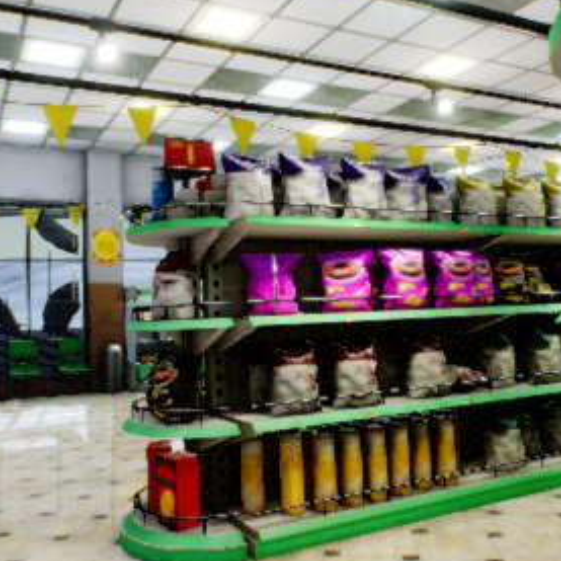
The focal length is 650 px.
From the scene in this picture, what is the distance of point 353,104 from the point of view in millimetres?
11196

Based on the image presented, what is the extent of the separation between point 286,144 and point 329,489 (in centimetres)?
1060

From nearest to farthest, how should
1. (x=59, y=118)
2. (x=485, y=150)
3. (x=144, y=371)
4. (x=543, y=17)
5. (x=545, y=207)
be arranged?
(x=59, y=118) < (x=545, y=207) < (x=543, y=17) < (x=144, y=371) < (x=485, y=150)

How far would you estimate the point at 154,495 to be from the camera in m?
4.14

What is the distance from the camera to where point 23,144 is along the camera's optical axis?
13.1m

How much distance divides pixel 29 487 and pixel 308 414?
9.86 feet

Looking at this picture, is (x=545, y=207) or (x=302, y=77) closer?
(x=545, y=207)

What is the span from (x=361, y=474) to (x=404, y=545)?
1.62ft

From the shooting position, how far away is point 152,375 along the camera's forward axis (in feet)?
13.8

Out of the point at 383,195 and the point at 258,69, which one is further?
the point at 258,69

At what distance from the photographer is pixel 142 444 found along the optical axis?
7.34m

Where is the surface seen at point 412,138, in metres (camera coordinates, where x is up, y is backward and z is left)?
(3.01, -13.52, -2.81)

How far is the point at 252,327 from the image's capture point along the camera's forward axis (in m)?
3.72

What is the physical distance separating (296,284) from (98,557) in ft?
6.83

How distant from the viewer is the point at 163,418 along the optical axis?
382 centimetres

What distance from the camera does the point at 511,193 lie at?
4955 millimetres

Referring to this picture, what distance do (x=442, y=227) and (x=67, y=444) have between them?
5.27m

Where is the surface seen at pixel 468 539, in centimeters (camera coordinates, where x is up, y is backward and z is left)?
(-150, -376, -110)

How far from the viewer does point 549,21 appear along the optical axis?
321 inches

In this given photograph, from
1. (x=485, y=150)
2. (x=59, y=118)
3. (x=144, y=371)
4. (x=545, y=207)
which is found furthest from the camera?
(x=485, y=150)

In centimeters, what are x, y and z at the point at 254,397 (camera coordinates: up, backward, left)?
(-74, -413, 16)

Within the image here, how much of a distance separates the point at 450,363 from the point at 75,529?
2.97 meters

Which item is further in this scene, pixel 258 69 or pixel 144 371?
pixel 144 371
